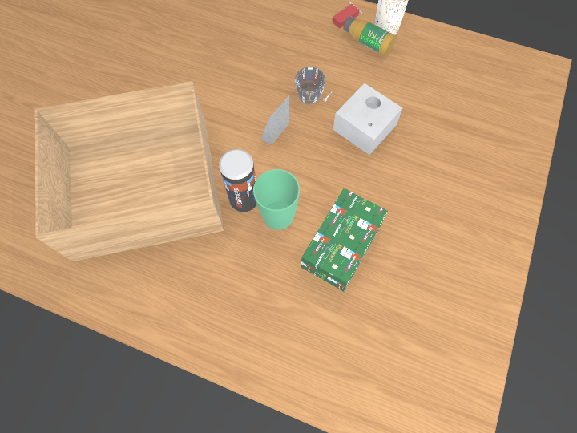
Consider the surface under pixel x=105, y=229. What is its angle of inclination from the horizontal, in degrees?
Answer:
90
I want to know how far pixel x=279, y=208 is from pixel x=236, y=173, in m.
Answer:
0.14
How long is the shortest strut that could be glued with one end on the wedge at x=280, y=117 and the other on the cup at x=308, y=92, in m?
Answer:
0.05
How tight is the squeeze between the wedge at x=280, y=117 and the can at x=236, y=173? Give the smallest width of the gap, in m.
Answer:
0.10
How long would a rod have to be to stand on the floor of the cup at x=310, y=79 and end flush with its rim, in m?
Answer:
0.04
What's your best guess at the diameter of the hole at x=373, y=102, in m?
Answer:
0.03
